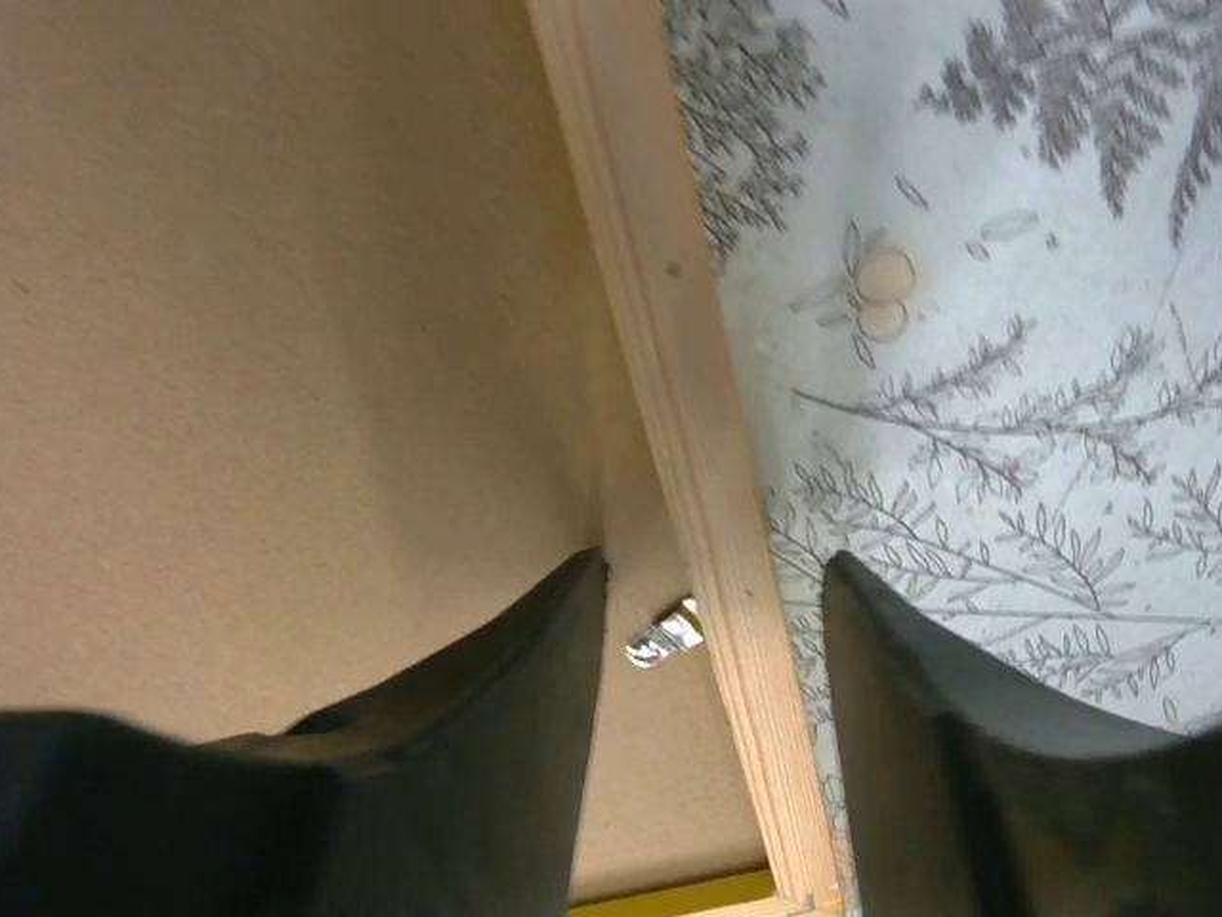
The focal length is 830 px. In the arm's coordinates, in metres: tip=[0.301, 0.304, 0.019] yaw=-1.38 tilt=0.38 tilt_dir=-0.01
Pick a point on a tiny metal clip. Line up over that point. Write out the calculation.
Tiny metal clip: pixel (671, 635)
Where the gripper would land: (711, 569)
Error right in the picture ≈ -0.008 m
Error up in the picture ≈ -0.020 m
Picture right, in the arm's axes = (cos(yaw), sin(yaw)) = (cos(-1.38), sin(-1.38)) = (0.190, -0.982)
Picture up, in the arm's axes = (-sin(yaw), cos(yaw)) = (0.982, 0.190)
Move = error right · picture right + error up · picture up = -0.008 · (0.190, -0.982) + (-0.020) · (0.982, 0.190) = (-0.021, 0.004) m
Target = tip + move = (0.301, 0.304) + (-0.021, 0.004) = (0.280, 0.308) m
Length of the move = √((-0.021)² + 0.004²) = 0.021 m
Lined up already (within 0.02 m)? 0.021 ≥ 0.02, so no
